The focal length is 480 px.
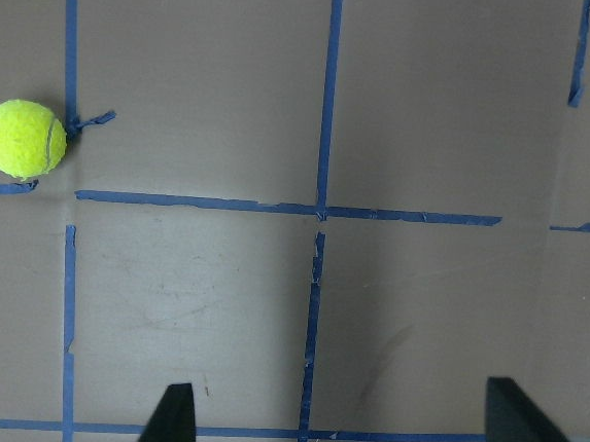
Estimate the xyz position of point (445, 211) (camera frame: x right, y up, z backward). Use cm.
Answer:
(15.2, 1.0, -48.1)

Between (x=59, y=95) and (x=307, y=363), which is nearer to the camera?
(x=59, y=95)

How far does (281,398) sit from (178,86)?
0.332 meters

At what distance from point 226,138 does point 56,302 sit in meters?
0.235

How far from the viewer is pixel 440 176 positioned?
1.561ft

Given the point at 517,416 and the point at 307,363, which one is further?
the point at 307,363

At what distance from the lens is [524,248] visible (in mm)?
491

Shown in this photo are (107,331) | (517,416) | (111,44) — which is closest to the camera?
(517,416)

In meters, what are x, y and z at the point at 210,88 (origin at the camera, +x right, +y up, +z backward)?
(-0.080, 0.125, -0.452)

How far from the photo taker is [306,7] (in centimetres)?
44.5

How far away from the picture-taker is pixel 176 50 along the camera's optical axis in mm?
445

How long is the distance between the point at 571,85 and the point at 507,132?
7.9cm

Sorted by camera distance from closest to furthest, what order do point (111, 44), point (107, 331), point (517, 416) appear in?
1. point (517, 416)
2. point (111, 44)
3. point (107, 331)

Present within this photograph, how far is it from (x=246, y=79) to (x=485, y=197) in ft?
0.871

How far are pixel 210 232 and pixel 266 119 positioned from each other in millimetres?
123

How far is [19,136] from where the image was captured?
39.3 centimetres

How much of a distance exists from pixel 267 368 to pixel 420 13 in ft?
1.260

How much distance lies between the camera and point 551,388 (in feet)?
1.693

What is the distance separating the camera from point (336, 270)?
19.07 inches

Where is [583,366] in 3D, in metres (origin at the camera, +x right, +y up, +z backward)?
(0.314, -0.159, -0.514)

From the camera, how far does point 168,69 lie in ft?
1.467

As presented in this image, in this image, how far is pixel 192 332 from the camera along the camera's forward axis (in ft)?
1.594
